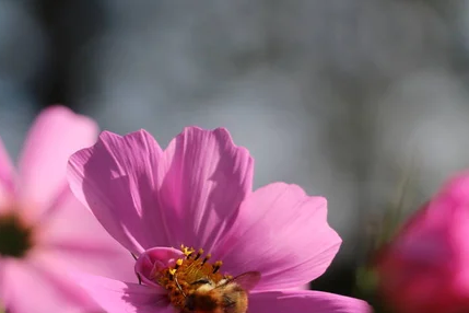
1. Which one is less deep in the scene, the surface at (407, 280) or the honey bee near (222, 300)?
honey bee near (222, 300)
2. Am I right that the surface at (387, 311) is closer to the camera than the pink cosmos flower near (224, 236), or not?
no
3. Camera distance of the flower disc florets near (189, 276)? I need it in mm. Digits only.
256
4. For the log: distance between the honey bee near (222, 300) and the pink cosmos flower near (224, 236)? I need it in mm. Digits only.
18
